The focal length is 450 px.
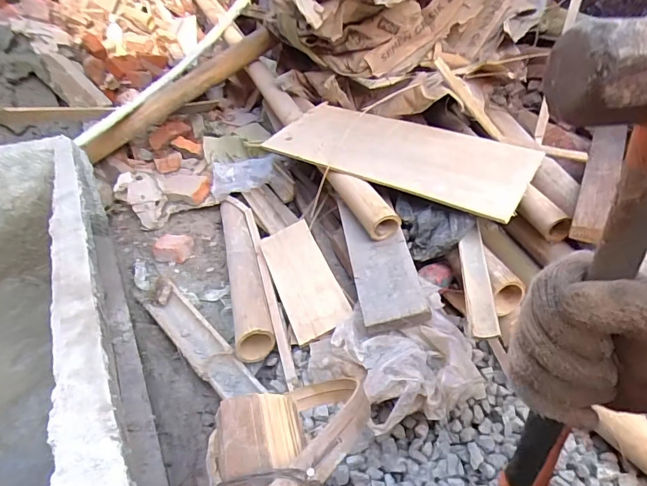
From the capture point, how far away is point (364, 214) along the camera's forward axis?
2.825ft

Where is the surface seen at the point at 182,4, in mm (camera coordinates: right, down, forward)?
(-625, -1059, 1985)

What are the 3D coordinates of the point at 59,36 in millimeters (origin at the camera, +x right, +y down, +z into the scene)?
(-846, -662, 1431)

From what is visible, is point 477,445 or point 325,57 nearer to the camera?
point 477,445

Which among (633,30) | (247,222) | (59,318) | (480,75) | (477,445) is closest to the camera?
(633,30)

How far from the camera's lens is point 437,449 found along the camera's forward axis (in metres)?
0.723

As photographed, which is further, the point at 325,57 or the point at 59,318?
the point at 325,57

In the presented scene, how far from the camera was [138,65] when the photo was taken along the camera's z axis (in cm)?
157.2

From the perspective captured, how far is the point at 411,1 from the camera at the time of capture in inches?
37.75

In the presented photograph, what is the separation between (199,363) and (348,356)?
0.900ft

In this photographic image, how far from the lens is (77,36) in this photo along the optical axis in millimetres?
1510

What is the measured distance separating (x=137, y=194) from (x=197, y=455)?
0.853 meters

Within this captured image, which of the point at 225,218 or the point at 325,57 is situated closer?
the point at 325,57

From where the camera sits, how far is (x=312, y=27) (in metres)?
0.953

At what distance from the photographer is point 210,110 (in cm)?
163.4

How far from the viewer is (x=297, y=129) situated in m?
1.070

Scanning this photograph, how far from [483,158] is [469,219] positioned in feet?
0.497

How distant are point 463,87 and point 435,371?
619 mm

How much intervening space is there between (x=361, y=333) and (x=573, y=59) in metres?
0.655

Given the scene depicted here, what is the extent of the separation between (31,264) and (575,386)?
3.712 feet

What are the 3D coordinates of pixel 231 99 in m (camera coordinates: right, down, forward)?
(-0.331, -0.513, 1.600)

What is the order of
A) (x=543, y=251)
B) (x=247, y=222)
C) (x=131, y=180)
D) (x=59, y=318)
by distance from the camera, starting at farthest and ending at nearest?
1. (x=131, y=180)
2. (x=247, y=222)
3. (x=543, y=251)
4. (x=59, y=318)

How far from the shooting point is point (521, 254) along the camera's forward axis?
82.4 centimetres
